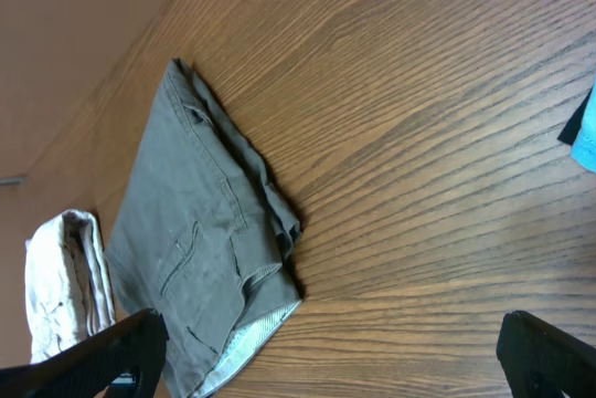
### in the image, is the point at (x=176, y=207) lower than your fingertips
no

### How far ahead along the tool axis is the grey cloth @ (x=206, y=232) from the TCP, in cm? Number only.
25.5

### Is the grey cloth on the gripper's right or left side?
left

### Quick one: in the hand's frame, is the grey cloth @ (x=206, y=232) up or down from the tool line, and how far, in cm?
11.9 down

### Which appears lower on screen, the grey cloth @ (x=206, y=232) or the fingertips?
the fingertips

